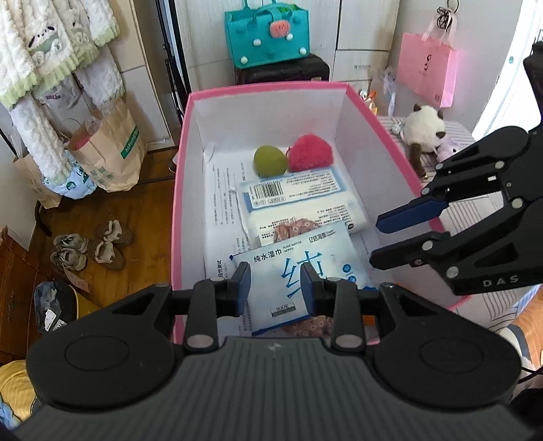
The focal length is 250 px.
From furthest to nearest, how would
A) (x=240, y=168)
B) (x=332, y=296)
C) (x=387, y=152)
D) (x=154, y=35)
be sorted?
(x=154, y=35) → (x=240, y=168) → (x=387, y=152) → (x=332, y=296)

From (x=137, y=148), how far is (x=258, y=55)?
63.8 cm

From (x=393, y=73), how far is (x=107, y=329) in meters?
1.41

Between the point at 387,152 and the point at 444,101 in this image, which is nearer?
the point at 387,152

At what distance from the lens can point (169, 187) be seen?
1.17m

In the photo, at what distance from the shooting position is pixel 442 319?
0.06 m

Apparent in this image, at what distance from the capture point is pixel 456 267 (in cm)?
10.2

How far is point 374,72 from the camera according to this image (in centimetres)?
115.1

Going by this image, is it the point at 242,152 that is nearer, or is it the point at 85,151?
the point at 242,152

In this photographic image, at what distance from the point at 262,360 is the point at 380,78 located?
4.656ft

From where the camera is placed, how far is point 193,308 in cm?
8.1

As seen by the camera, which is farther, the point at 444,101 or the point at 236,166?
the point at 444,101

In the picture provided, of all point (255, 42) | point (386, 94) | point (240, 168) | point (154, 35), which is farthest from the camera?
point (386, 94)

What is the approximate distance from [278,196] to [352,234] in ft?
0.32

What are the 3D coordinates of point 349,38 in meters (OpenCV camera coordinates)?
(0.362, -0.808, 0.965)

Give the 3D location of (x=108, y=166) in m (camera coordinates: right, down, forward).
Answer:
(-0.650, -0.167, 0.838)

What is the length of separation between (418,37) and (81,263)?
5.936ft

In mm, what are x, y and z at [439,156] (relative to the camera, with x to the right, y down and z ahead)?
(254, -80, 320)

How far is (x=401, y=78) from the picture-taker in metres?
0.96

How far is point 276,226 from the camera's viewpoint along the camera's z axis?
0.27m

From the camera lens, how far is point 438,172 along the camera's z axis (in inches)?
6.54

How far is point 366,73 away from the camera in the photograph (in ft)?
3.79

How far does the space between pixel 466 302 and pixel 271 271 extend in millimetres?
248
